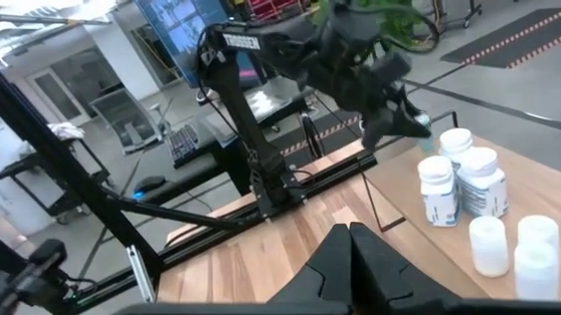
Judging by the image, how wide do you think the white cap located at <434, 167> is? [cm] About 3.9 cm
The white cap located at <434, 167> is how far from the white-capped bottle located at <488, 239>? [cm] About 11.3 cm
What's the depth of the white cap located at <434, 167> in this frame? [cm] About 39.6 cm
How far is the white-capped bottle located at <488, 239> from where the picture was taken? [cm] About 31.4 cm
